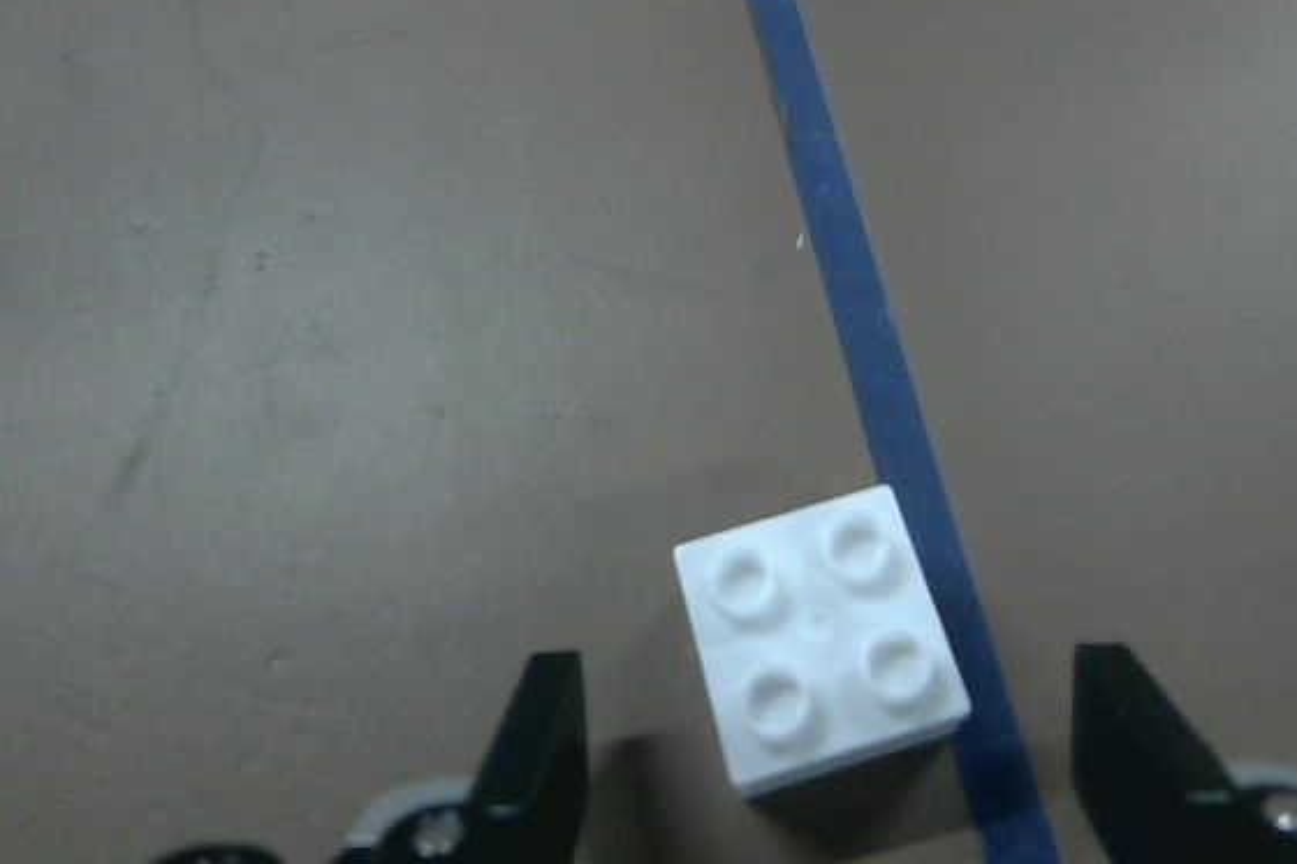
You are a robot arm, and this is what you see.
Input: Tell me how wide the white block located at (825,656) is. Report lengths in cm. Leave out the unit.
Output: 3.1
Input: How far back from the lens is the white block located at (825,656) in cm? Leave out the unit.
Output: 14.0
